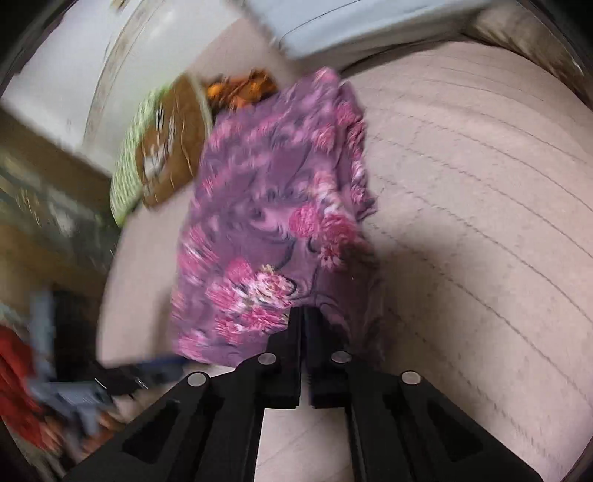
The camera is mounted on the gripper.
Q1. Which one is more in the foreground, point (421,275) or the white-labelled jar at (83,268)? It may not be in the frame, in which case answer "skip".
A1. skip

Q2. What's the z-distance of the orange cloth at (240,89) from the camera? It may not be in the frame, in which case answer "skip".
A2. 34.5 cm

